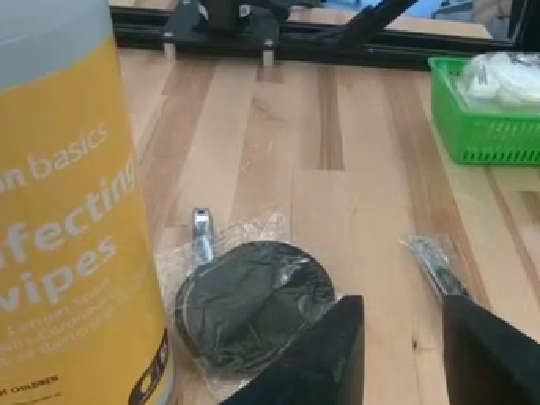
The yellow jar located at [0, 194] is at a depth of 14.7cm.
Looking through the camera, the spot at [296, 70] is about 58.4cm away.
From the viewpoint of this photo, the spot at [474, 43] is 60.9cm away.
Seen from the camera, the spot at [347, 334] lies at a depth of 8.2cm.
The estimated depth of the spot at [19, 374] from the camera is 18.3cm.
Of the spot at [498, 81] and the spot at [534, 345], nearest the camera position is the spot at [534, 345].
